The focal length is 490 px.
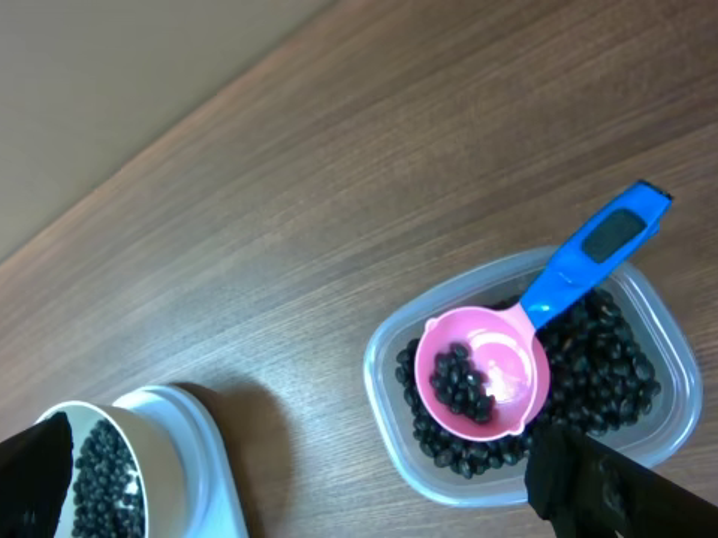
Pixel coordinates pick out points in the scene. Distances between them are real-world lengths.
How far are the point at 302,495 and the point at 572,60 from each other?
378 millimetres

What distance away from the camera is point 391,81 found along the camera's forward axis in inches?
15.75

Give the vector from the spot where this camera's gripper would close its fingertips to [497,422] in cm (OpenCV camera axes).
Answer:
(8.8, 5.2, 19.0)

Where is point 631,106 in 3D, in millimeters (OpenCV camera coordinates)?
(173, -104, 328)

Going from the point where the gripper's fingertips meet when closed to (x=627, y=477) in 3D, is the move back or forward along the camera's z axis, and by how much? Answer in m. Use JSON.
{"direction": "back", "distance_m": 0.019}

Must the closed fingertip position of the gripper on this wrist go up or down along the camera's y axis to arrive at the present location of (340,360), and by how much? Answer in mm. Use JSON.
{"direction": "down", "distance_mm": 39}

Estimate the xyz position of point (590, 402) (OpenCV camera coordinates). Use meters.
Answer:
(0.130, 0.076, 0.289)

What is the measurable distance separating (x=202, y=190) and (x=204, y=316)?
0.125 meters

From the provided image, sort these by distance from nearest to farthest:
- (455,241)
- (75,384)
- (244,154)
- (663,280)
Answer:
(663,280), (455,241), (244,154), (75,384)

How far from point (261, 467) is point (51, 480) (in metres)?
0.349

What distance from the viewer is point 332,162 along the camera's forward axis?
41.3 cm

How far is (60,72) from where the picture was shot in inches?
15.47

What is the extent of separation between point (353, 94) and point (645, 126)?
0.213 metres

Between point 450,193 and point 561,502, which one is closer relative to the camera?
point 561,502

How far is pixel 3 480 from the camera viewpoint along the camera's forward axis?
68mm

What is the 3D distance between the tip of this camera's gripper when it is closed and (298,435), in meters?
0.320

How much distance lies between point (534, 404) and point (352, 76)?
297 mm

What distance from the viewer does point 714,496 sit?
0.945ft

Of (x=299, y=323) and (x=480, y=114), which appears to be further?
(x=299, y=323)

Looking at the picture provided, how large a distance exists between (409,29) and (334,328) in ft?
0.824

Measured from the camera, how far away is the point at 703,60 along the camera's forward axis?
31.6cm

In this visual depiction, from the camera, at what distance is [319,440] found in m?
0.387

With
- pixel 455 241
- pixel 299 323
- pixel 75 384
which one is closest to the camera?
pixel 455 241

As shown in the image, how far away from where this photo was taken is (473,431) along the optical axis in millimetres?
284

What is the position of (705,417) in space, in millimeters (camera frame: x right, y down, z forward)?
(194, 84, 294)

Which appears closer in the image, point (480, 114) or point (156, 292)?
point (480, 114)

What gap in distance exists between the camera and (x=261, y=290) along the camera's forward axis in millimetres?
427
